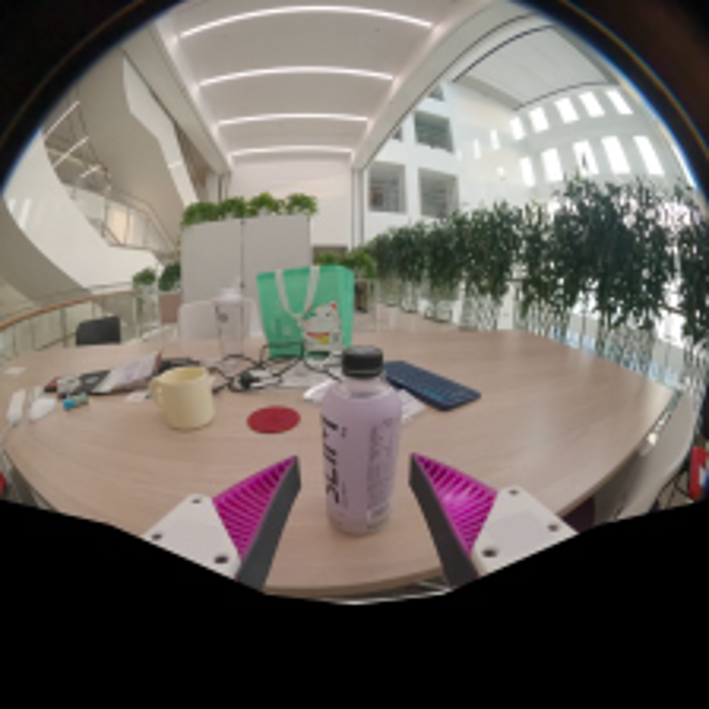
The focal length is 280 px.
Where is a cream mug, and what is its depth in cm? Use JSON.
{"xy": [181, 394], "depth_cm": 36.5}
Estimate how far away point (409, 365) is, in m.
0.708
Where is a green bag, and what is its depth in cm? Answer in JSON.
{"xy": [311, 308], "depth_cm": 75.9}
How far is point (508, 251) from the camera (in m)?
2.479
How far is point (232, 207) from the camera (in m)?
2.602
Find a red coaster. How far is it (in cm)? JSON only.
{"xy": [273, 419], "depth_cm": 43.8}
